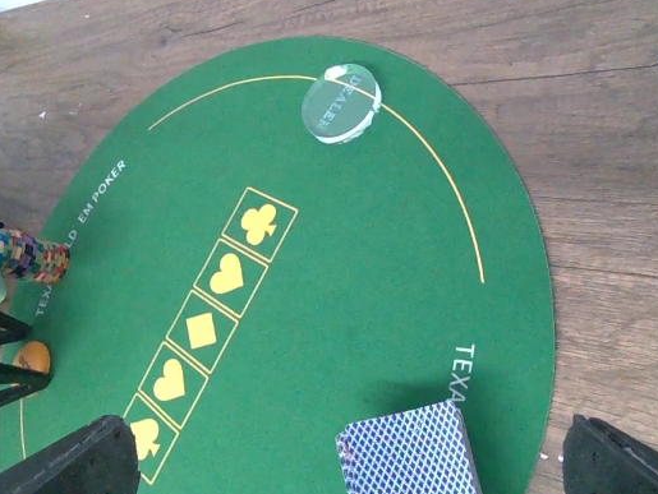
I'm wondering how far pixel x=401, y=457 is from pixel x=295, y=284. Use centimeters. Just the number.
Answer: 14.0
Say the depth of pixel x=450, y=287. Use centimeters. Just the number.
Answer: 29.4
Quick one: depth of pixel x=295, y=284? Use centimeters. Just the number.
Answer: 34.5
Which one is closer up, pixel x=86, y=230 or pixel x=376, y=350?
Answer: pixel x=376, y=350
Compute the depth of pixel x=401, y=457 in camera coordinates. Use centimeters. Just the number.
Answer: 24.8
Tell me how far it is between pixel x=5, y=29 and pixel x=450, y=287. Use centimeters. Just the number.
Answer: 70.3
